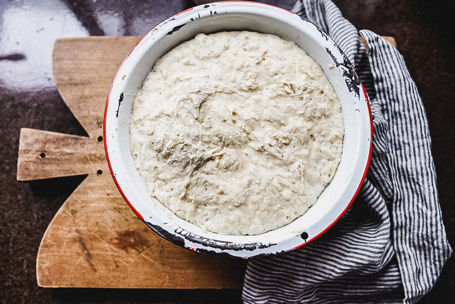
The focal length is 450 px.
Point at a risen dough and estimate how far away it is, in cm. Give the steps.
Pixel: (237, 131)
Edge pixels: (130, 125), (341, 136)
Size in the image = √((341 − 130)² + (136 − 125)²) = 211 px
True size ≈ 25.0 cm
Distance = focal length × true size / size in the image = 450 × 25.0 / 211 = 53.3 cm
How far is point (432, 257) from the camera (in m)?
0.601
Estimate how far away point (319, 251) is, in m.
0.591
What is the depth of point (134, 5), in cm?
73.1
